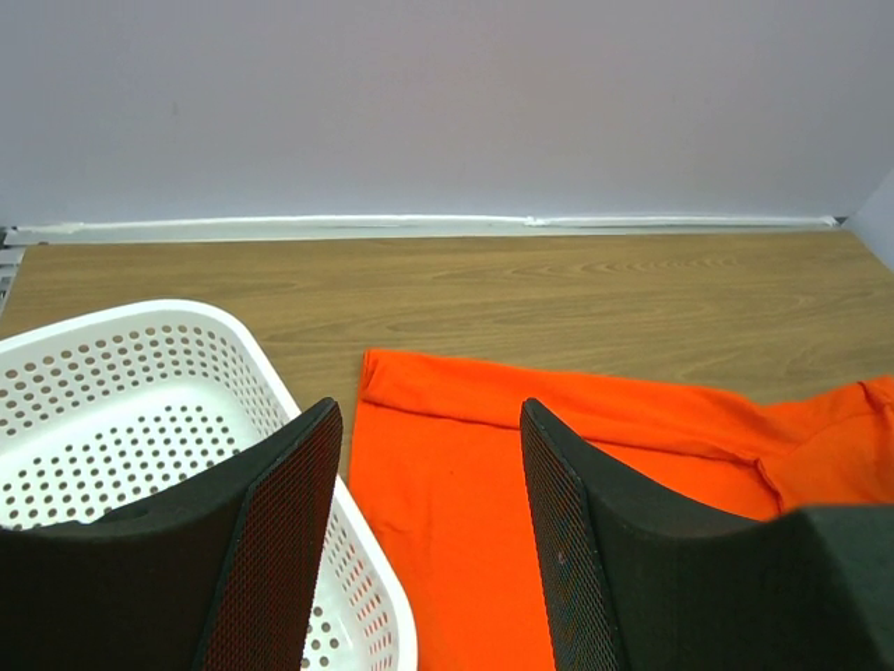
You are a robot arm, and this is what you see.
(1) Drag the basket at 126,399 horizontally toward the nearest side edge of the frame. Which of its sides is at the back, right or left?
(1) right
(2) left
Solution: 1
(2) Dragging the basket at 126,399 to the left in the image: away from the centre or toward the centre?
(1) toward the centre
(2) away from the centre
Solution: 2
